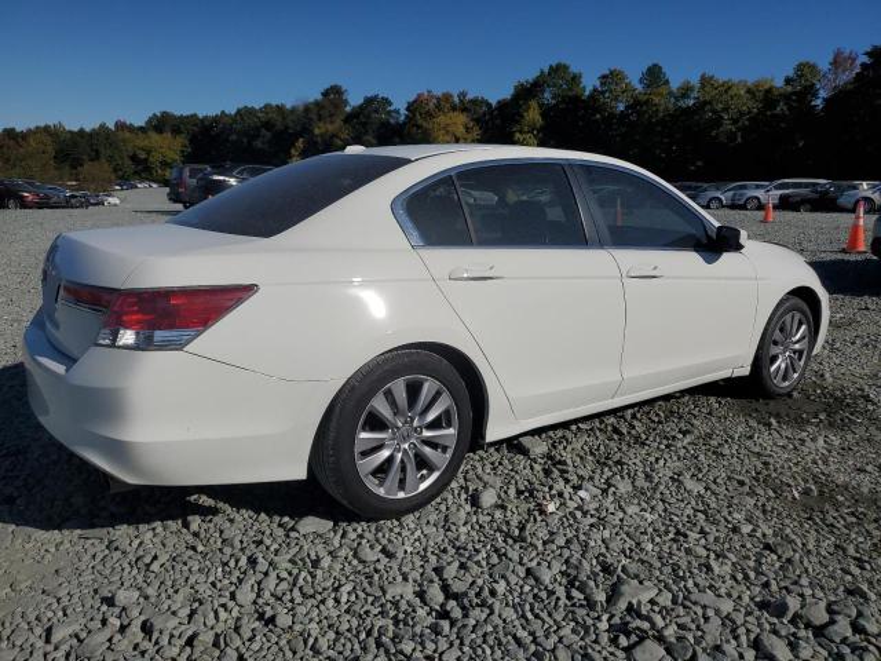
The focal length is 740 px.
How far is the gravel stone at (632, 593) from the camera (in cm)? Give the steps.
Edges: (607, 608), (658, 590)
Real size ≈ 19.2 cm
Apparent size = sqrt((658 - 607)^2 + (608 - 590)^2) = 54 px
Distance = focal length * real size / apparent size = 740 * 19.2 / 54 = 263.1 cm
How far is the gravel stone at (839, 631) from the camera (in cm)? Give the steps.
Edges: (829, 640), (850, 620)
Real size ≈ 9.4 cm
Apparent size = sqrt((850 - 829)^2 + (640 - 620)^2) = 29 px
Distance = focal length * real size / apparent size = 740 * 9.4 / 29 = 239.9 cm
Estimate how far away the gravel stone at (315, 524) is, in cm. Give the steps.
Edges: (293, 527), (333, 524)
Real size ≈ 16.6 cm
Apparent size = sqrt((333 - 293)^2 + (527 - 524)^2) = 40 px
Distance = focal length * real size / apparent size = 740 * 16.6 / 40 = 307.1 cm
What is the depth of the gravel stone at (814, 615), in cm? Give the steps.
Edges: (800, 615), (829, 615)
Real size ≈ 9.9 cm
Apparent size = 829 - 800 = 29 px
Distance = focal length * real size / apparent size = 740 * 9.9 / 29 = 252.6 cm
